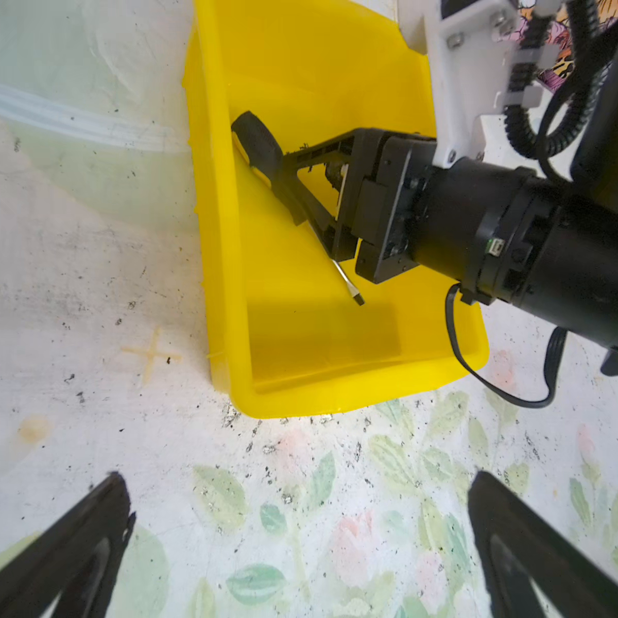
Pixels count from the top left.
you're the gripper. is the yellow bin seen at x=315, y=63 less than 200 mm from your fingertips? Nope
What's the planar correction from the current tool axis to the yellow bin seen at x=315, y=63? Right by 14 mm and up by 121 mm
